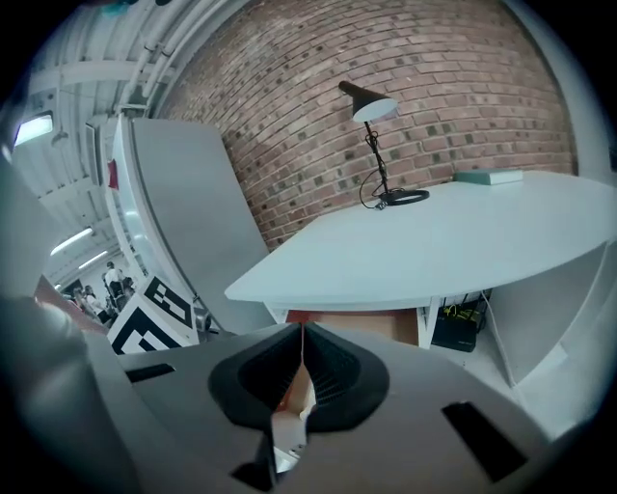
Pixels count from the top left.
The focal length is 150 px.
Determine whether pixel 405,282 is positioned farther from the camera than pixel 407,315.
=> no
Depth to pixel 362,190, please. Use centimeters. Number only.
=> 58
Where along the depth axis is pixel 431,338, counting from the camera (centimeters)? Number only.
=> 17
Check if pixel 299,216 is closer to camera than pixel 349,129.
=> no
